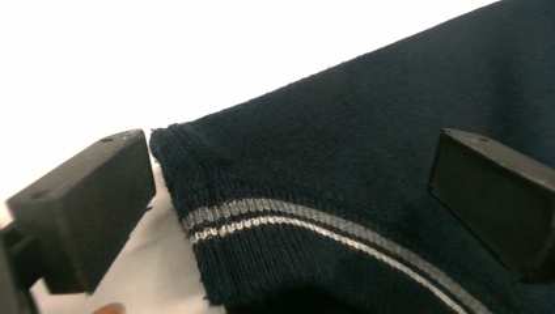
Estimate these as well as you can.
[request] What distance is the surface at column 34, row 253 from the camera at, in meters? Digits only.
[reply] 0.057
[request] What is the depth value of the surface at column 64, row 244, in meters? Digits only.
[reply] 0.058
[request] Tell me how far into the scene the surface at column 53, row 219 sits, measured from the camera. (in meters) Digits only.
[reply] 0.056
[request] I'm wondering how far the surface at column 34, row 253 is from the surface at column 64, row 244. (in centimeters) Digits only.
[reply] 0.5
